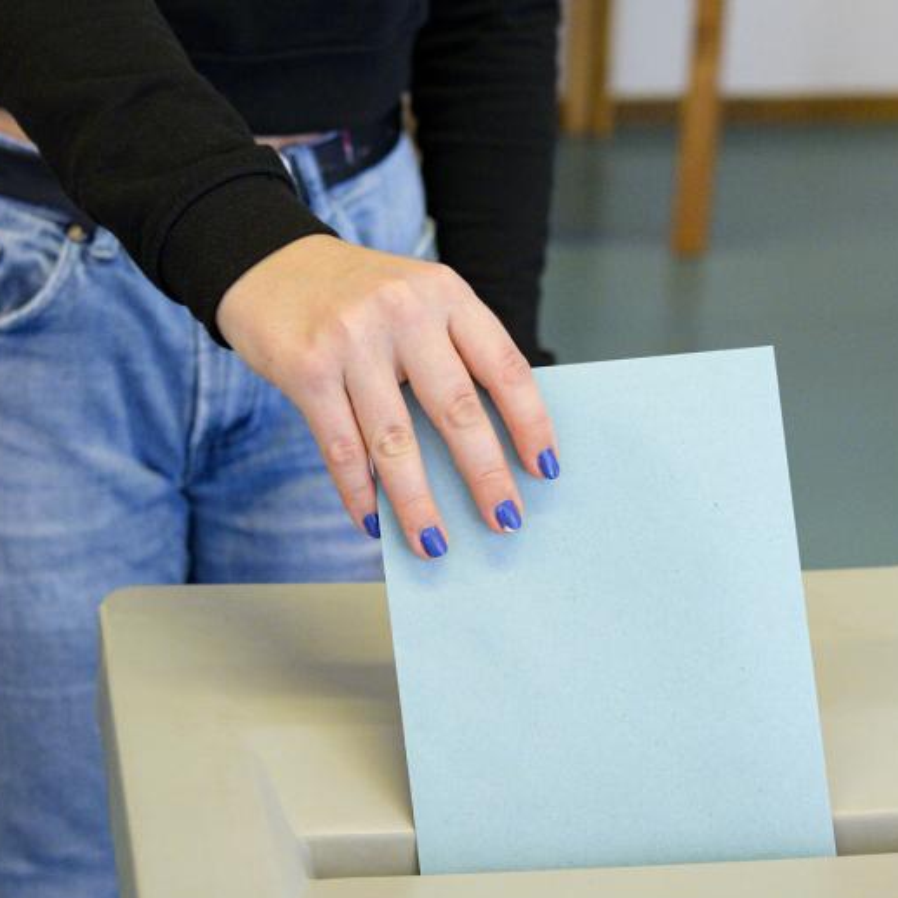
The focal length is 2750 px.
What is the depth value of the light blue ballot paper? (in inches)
41.7 inches.
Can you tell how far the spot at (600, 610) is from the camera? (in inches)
41.6 inches.
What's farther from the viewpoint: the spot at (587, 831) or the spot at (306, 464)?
The spot at (306, 464).
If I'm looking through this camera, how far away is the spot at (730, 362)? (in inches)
41.7 inches.
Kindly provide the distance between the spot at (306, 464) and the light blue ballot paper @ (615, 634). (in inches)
14.9 inches.
